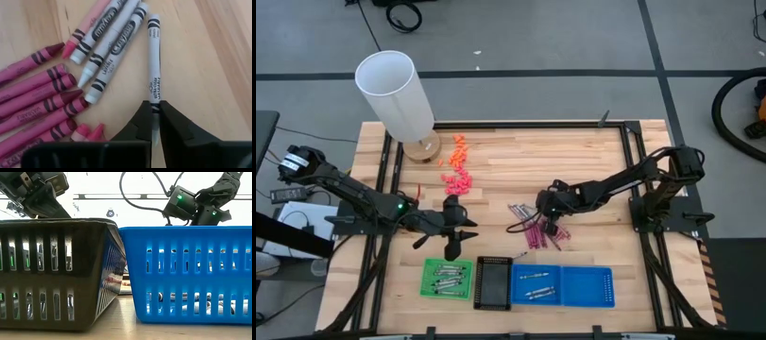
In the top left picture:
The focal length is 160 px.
How far do I shift left or right to line up with the crayons seen at column 58, row 96?
Left by 64 millimeters.

What's the camera's distance to the crayons seen at column 58, row 96?
103 millimeters.

